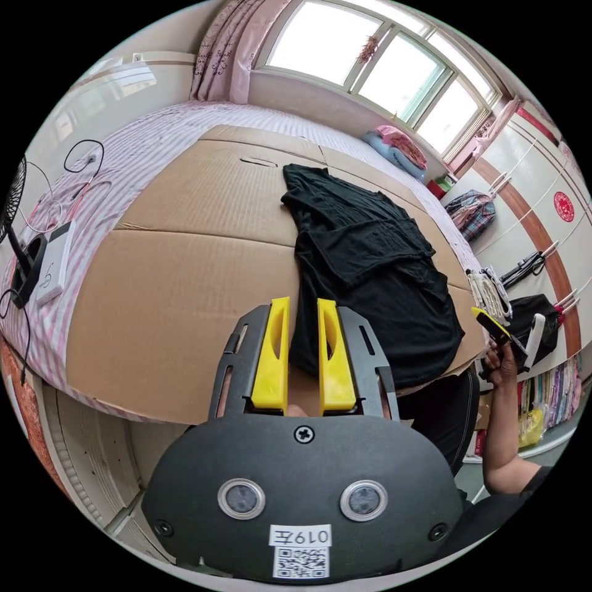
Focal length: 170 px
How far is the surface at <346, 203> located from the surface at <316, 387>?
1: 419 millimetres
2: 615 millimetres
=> 2
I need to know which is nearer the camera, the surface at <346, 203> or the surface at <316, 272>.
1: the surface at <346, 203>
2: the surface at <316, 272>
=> 2
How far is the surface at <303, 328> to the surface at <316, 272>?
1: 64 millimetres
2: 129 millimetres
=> 2
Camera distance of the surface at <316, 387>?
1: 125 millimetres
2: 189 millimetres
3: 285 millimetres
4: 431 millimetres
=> 3
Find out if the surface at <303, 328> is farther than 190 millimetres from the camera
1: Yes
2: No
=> 1
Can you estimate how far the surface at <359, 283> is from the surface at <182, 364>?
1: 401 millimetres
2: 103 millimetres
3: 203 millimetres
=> 1
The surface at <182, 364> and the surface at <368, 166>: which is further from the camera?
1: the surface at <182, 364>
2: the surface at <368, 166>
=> 2
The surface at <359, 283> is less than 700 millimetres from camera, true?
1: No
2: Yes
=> 2
